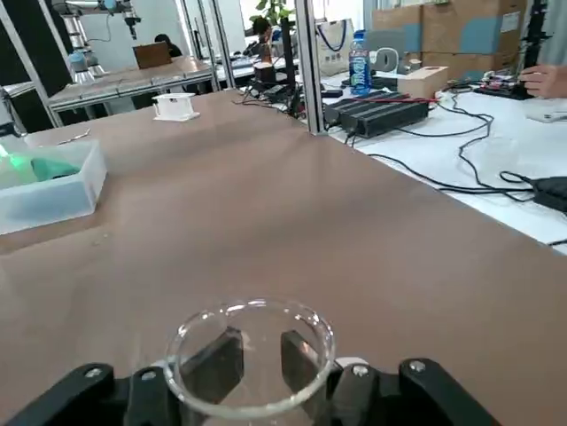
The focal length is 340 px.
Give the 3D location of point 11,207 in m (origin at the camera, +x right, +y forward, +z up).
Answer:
(-0.580, 0.720, 0.015)

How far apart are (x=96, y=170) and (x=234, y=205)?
0.430 meters

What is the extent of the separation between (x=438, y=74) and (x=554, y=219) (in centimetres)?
83.2

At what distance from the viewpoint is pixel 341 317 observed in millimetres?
415

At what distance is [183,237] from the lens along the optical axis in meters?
0.635

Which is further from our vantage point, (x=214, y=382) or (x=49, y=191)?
(x=49, y=191)

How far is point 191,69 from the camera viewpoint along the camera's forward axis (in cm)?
273.9

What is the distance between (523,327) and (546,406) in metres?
0.088

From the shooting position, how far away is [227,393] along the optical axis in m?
0.121

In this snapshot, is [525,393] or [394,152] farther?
[394,152]

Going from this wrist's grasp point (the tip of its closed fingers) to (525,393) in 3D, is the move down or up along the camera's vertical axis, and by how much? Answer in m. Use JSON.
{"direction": "down", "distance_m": 0.107}

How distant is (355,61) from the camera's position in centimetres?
137.2

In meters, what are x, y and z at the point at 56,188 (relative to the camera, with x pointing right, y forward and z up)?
(-0.489, 0.728, 0.055)

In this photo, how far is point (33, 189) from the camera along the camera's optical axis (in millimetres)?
714

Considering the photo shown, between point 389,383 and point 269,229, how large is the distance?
0.520 metres

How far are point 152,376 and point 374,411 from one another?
0.212 feet

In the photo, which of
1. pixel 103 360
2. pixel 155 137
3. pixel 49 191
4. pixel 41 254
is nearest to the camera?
pixel 103 360

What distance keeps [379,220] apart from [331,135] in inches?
20.22

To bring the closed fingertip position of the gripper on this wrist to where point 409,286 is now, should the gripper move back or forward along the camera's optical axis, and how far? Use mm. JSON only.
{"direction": "forward", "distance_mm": 287}

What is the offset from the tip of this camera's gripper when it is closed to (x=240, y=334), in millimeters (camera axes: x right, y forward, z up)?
(-9, -18, 7)

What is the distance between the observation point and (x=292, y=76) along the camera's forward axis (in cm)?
166.5

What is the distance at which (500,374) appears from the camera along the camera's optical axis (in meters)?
0.325

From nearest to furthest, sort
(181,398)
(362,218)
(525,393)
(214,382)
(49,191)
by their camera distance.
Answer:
(181,398) → (214,382) → (525,393) → (362,218) → (49,191)

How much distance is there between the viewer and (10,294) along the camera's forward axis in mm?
559

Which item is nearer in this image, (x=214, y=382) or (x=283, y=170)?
(x=214, y=382)

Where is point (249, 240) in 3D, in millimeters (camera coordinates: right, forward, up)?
(-61, 593, -44)

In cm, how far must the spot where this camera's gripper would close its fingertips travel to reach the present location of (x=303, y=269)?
35.2
